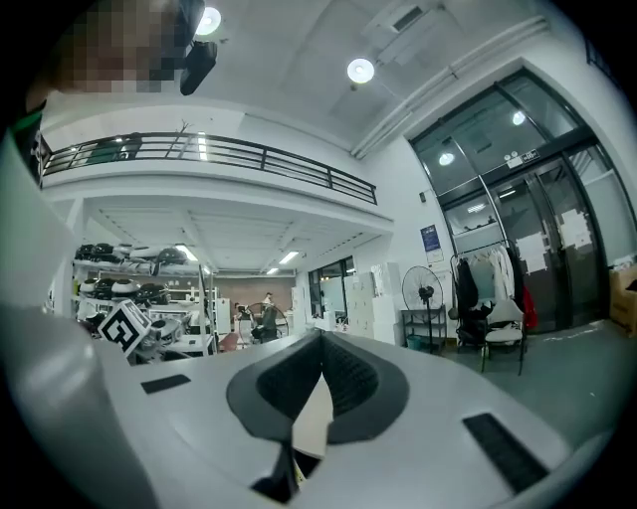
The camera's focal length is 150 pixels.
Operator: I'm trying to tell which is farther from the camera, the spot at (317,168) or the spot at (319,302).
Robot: the spot at (319,302)
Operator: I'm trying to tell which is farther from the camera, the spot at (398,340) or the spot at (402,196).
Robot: the spot at (402,196)
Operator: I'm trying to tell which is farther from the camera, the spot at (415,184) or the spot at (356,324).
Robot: the spot at (356,324)
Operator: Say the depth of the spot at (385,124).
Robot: 2.9 metres
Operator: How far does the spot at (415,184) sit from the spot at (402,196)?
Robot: 0.4 metres
